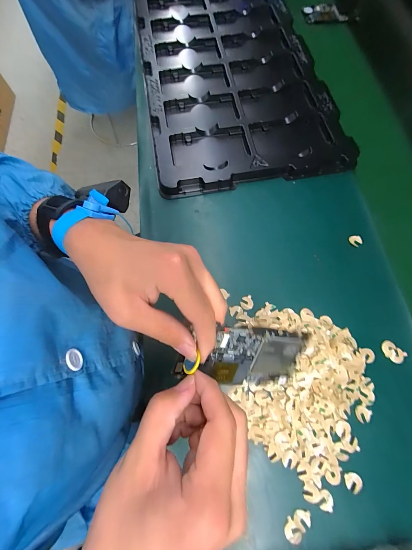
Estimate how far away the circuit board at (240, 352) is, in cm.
24.1
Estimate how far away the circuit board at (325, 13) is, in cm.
58.3
